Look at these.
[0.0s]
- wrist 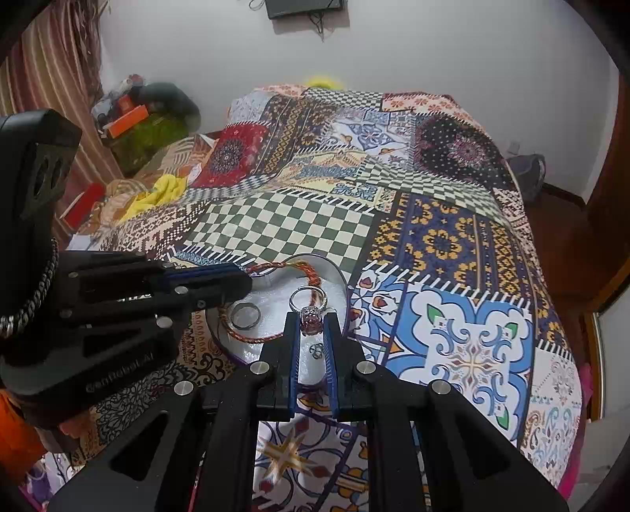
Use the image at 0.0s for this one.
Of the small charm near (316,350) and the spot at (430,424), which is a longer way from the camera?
It would be the small charm near (316,350).
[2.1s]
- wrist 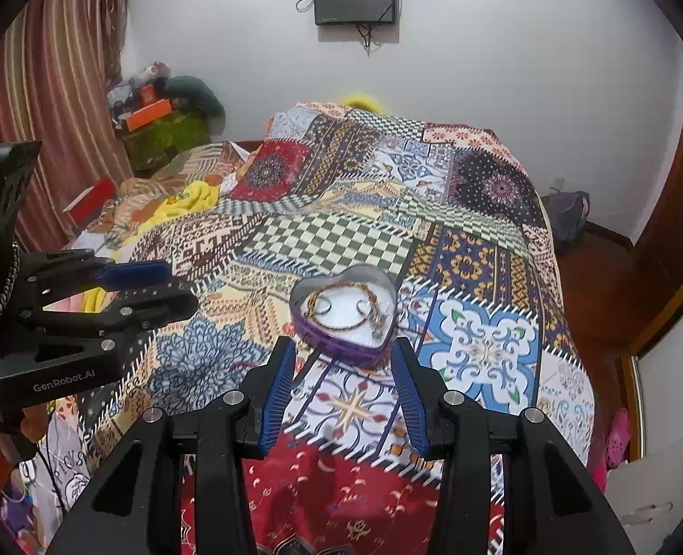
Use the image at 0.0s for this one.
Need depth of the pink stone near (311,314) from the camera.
I'd say 13.2 centimetres.
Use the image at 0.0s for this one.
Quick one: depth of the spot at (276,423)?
12.5 centimetres.
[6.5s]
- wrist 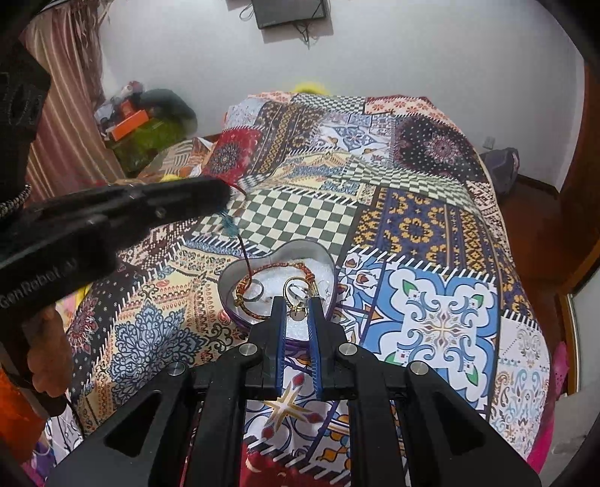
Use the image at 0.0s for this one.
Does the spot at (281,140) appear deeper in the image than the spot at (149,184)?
nope
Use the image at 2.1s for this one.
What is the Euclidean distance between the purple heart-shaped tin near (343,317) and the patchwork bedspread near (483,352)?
Around 14.2 centimetres, point to point.
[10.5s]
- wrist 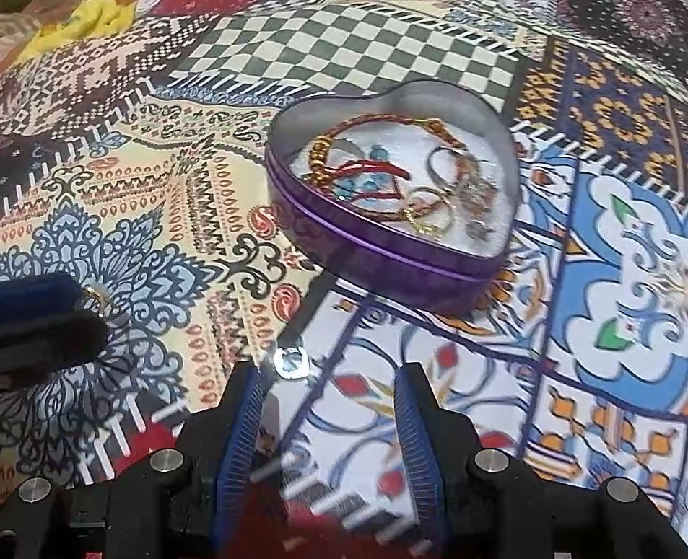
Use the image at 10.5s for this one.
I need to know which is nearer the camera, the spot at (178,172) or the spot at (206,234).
The spot at (206,234) is nearer.
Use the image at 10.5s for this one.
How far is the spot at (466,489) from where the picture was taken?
Close to 7.4 centimetres.
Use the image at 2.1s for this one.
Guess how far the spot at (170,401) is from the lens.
It's 20.3 centimetres away.
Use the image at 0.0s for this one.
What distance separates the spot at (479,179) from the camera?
The depth is 41.6 centimetres.
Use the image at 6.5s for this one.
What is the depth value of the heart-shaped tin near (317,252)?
Roughly 20.6 centimetres from the viewpoint.
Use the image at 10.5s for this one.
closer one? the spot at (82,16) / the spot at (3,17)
The spot at (82,16), I think.
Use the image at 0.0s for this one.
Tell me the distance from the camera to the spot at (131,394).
It's about 14.3 centimetres away.
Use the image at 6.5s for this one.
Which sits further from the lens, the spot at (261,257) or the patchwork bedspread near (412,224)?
Looks like the patchwork bedspread near (412,224).
